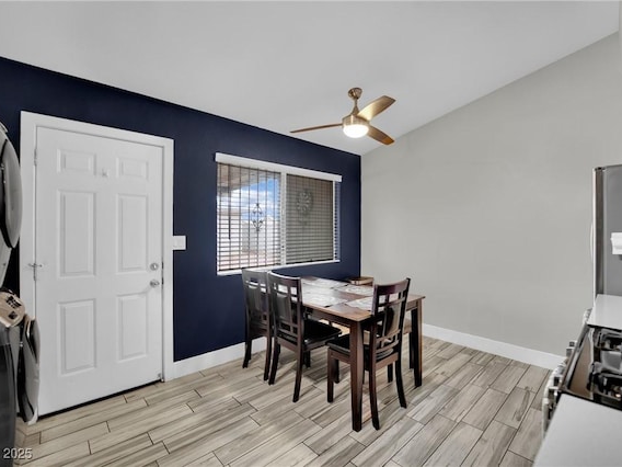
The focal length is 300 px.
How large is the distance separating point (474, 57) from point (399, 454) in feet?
9.97

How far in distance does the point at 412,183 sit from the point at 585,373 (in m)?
3.21

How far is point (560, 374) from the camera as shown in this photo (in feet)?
3.04

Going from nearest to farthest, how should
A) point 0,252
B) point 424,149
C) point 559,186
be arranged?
point 0,252 < point 559,186 < point 424,149

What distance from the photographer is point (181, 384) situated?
2643 mm

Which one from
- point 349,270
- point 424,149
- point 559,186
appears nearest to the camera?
point 559,186

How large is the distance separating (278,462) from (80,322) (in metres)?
1.75

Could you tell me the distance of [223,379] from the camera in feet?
8.87

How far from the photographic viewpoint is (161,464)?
1.75m

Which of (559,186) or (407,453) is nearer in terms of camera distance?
(407,453)

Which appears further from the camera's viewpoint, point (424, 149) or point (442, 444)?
point (424, 149)

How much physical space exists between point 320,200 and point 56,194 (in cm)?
269

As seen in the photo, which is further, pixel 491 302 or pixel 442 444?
pixel 491 302

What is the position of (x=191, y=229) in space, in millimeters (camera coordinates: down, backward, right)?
(-35, -2848, -1105)

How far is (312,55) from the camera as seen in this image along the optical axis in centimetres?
229

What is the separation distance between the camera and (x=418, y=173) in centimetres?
377

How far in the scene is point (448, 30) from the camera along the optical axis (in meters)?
2.20

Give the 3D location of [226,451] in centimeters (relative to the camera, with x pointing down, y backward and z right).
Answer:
(130, -184, -51)

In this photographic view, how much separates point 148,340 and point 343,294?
1.70 meters

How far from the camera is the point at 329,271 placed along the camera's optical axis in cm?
410

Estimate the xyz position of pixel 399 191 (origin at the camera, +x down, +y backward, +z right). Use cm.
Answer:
(-56, -399, 117)

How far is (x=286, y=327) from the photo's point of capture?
2.45 meters

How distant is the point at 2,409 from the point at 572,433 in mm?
1857
